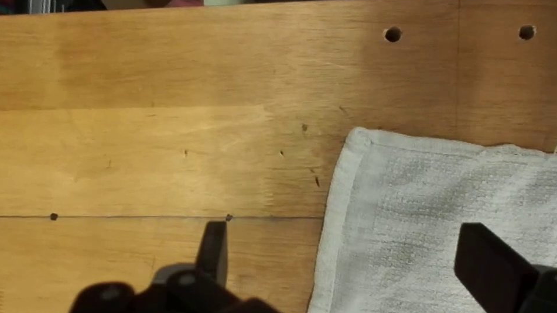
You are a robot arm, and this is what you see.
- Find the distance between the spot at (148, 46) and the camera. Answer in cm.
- 29.9 cm
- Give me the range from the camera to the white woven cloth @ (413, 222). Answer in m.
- 0.285 m
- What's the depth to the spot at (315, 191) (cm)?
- 29.1 cm
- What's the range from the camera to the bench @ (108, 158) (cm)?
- 30.4 cm
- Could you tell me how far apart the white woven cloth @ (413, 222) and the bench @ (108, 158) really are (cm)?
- 21.6 cm
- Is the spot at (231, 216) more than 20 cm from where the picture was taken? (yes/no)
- yes
